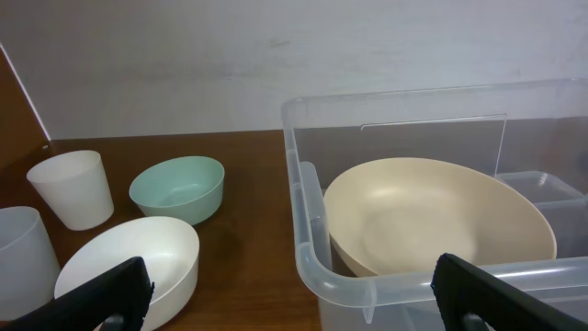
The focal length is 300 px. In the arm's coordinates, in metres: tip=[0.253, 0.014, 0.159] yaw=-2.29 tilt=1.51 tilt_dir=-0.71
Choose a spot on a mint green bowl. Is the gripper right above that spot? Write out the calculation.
Mint green bowl: pixel (176, 189)
Where the gripper would land: below the picture
Offset right in the picture ~ -0.179 m
Offset up in the picture ~ 0.291 m
Picture right, in the arm's axes = (cos(yaw), sin(yaw)) = (cos(-2.29), sin(-2.29)) = (-0.659, -0.752)
Picture up, in the arm's axes = (-sin(yaw), cos(yaw)) = (0.752, -0.659)
Move = offset right * picture right + offset up * picture up = -0.179 * (-0.659, -0.752) + 0.291 * (0.752, -0.659) = (0.337, -0.057) m
New position = tip + move = (0.253, 0.014) + (0.337, -0.057) = (0.590, -0.043) m
Length of the move = sqrt(0.337**2 + (-0.057)**2) = 0.342 m
Lined up (within 0.02 m)? 0.342 >= 0.02, so no
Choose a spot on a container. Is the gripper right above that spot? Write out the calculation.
Container: pixel (509, 128)
Where the gripper would land: below the picture
Offset right in the picture ~ 0.276 m
Offset up in the picture ~ 0.296 m
Picture right, in the arm's axes = (cos(yaw), sin(yaw)) = (cos(-2.29), sin(-2.29)) = (-0.659, -0.752)
Picture up, in the arm's axes = (-sin(yaw), cos(yaw)) = (0.752, -0.659)
Move = offset right * picture right + offset up * picture up = 0.276 * (-0.659, -0.752) + 0.296 * (0.752, -0.659) = (0.041, -0.403) m
New position = tip + move = (0.253, 0.014) + (0.041, -0.403) = (0.294, -0.389) m
Length of the move = sqrt(0.041**2 + (-0.403)**2) = 0.405 m
Lined up (within 0.02 m)? 0.405 >= 0.02, so no
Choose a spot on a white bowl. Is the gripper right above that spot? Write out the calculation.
White bowl: pixel (156, 238)
Where the gripper would land: below the picture
Offset right in the picture ~ -0.153 m
Offset up in the picture ~ 0.169 m
Picture right, in the arm's axes = (cos(yaw), sin(yaw)) = (cos(-2.29), sin(-2.29)) = (-0.659, -0.752)
Picture up, in the arm's axes = (-sin(yaw), cos(yaw)) = (0.752, -0.659)
Move = offset right * picture right + offset up * picture up = -0.153 * (-0.659, -0.752) + 0.169 * (0.752, -0.659) = (0.228, 0.004) m
New position = tip + move = (0.253, 0.014) + (0.228, 0.004) = (0.481, 0.018) m
Length of the move = sqrt(0.228**2 + 0.004**2) = 0.228 m
Lined up (within 0.02 m)? 0.228 >= 0.02, so no
